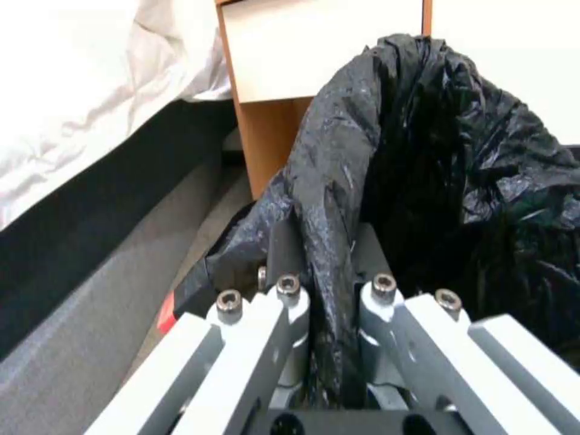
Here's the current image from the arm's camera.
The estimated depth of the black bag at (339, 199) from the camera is 10.8 cm.
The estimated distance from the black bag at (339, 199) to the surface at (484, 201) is 12.5 cm.
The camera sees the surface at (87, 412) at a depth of 44.9 cm.
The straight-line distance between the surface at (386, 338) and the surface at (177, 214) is 72.3 cm.
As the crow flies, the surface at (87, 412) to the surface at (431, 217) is 52.8 cm.
